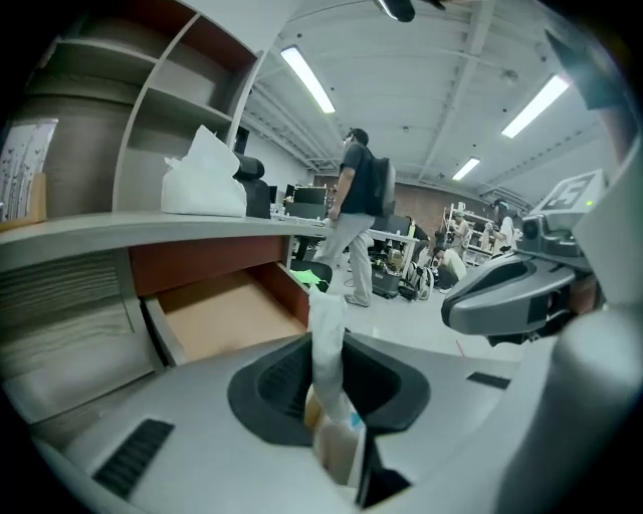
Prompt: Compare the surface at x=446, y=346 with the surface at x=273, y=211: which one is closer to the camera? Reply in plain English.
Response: The surface at x=446, y=346 is closest.

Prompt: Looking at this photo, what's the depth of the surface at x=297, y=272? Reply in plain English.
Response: 0.78 meters.

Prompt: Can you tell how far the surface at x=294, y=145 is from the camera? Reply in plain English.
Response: Estimated at 3.66 meters.

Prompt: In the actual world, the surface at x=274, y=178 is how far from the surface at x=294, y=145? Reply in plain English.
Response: My estimate is 1.12 meters.

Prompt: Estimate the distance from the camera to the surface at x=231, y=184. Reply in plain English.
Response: Close to 0.19 meters.

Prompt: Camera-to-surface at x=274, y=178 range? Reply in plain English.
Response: Approximately 3.97 meters.

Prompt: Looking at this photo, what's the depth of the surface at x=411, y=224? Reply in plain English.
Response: Somewhere near 1.87 meters.

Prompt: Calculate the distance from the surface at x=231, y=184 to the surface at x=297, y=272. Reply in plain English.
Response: Roughly 0.62 meters.

